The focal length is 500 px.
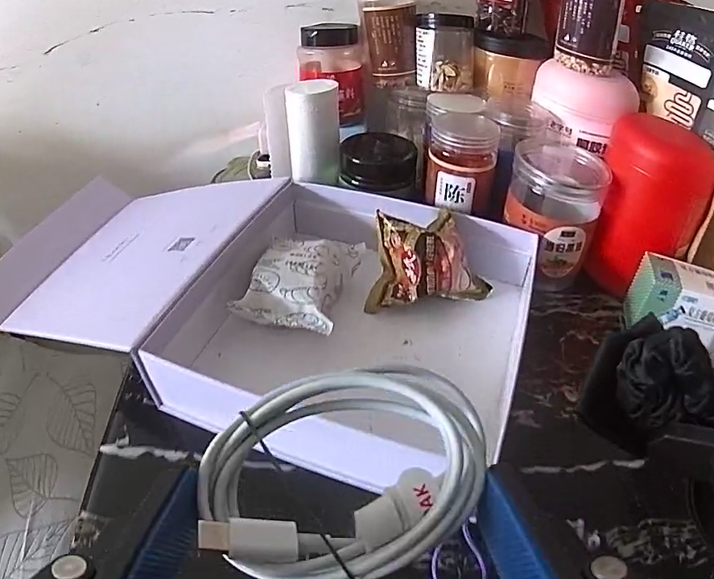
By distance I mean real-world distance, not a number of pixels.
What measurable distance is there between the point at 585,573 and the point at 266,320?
322mm

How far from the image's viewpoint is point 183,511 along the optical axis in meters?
0.10

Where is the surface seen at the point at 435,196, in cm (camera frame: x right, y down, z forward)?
(7.2, -8.6, 44.7)

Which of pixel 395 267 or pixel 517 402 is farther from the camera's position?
pixel 395 267

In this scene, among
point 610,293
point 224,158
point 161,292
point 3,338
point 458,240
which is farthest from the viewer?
point 3,338

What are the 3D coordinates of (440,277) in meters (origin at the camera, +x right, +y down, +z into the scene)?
(0.065, -0.010, 0.381)

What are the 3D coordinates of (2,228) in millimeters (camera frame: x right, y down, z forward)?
(-604, -119, 689)

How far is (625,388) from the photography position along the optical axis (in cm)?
11.6

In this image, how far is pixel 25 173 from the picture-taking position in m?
0.62

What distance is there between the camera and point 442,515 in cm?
10.5

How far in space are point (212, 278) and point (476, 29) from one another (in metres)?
0.38

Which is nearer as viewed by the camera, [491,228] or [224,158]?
[491,228]

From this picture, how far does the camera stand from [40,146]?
598 millimetres

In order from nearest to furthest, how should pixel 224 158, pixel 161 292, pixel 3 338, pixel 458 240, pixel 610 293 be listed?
pixel 161 292 < pixel 458 240 < pixel 610 293 < pixel 224 158 < pixel 3 338

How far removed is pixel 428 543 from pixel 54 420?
0.75m

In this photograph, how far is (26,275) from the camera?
437 millimetres

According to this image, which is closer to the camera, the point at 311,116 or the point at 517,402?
the point at 517,402

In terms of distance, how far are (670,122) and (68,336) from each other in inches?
21.60

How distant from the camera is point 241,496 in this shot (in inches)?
11.30

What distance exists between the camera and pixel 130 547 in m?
0.08

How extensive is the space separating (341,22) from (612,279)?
0.40 meters

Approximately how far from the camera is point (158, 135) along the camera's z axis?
1.978 ft

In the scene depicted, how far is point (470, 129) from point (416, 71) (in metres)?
0.12
